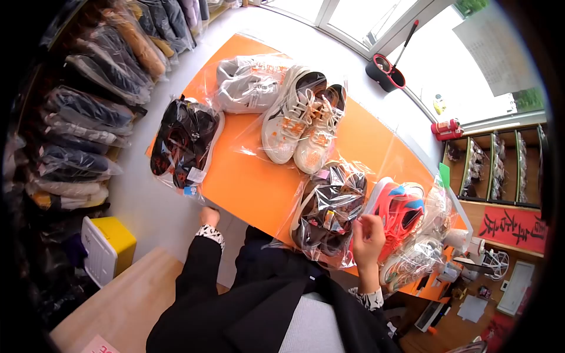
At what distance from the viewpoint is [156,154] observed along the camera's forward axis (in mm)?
477

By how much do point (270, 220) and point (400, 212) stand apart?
0.481 metres

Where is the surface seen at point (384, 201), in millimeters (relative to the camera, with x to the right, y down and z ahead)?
(321, 65, 477)

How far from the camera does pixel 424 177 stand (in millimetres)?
670

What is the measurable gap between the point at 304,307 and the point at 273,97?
0.522 meters

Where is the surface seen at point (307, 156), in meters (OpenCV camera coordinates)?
(0.082, -0.067, 0.505)

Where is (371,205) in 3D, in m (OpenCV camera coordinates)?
(0.299, 0.082, 0.523)

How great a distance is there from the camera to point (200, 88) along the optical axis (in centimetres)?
49.7

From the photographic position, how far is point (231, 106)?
0.486 m

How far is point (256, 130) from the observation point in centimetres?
52.6

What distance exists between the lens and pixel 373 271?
32.6 cm

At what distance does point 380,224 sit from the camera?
32.3cm

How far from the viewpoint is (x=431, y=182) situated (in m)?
0.664

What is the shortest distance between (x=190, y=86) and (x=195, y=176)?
0.342 m

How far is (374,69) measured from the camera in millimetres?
1381
